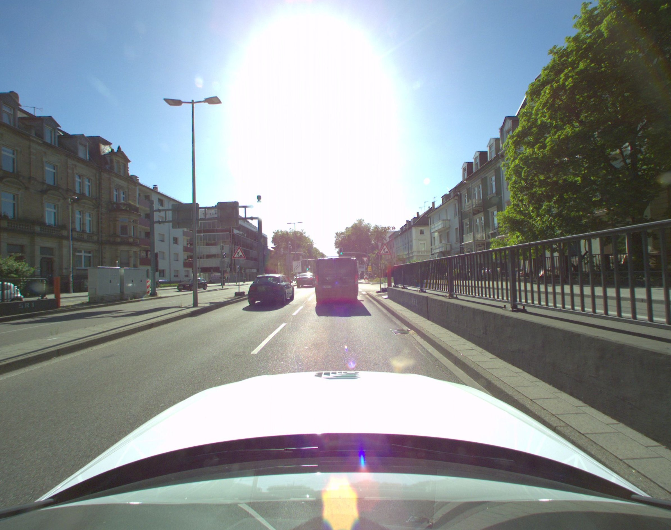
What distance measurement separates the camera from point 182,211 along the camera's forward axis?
21609mm

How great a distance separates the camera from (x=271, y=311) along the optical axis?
10.6 meters

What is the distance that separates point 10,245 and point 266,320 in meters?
29.4

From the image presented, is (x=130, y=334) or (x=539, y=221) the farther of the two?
(x=539, y=221)

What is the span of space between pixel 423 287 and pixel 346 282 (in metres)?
4.33

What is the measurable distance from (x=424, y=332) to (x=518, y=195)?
12.0 m

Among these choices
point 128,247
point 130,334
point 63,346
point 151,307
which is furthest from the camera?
point 128,247

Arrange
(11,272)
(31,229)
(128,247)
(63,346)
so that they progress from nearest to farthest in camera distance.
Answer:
(63,346), (11,272), (31,229), (128,247)

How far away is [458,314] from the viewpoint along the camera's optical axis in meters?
5.45

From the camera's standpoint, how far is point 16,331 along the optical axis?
26.8 ft

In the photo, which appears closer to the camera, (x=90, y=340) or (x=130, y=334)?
(x=90, y=340)

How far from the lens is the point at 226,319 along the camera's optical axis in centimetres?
887

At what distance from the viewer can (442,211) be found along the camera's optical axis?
43801 mm

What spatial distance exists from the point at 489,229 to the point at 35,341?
112ft

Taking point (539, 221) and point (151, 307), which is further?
point (539, 221)

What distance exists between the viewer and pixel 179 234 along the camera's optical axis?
46.8 metres

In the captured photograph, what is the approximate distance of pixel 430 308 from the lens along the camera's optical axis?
23.4 ft

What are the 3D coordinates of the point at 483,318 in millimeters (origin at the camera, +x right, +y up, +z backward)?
(2462, -878, -4540)

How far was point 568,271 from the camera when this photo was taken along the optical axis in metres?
3.25

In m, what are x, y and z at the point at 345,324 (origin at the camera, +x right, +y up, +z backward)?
(0.29, -1.70, -7.87)

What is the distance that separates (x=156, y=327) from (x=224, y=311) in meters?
3.16

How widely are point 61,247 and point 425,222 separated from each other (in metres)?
59.5

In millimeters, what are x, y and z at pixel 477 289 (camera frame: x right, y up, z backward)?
(2798, -485, -5371)
